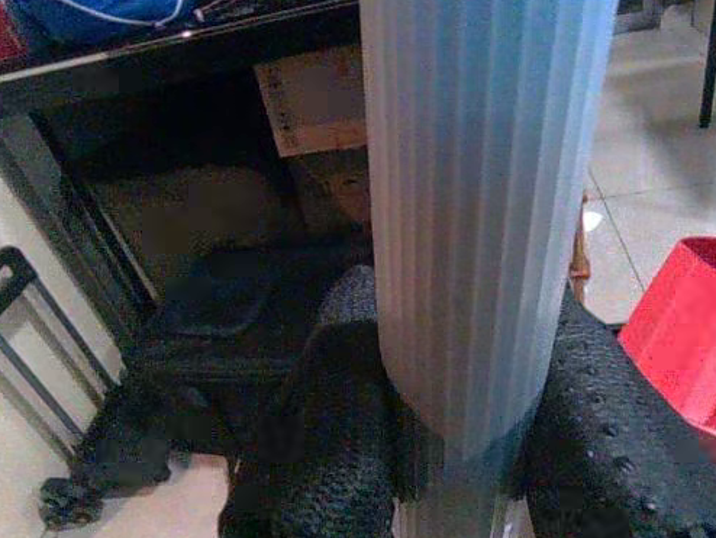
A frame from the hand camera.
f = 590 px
Along the camera's viewing axis, the point at x=651, y=402 is 7 cm out.
Of the point at x=0, y=412 and the point at x=123, y=324, the more remote from the camera is the point at x=123, y=324.
The camera is separated from the point at x=373, y=356 by 7 cm.
A straight line from the point at x=651, y=402 to the point at x=123, y=324 would be 128 cm long.
Relative to the camera, the point at x=323, y=152 sits at a depth of 107 cm.
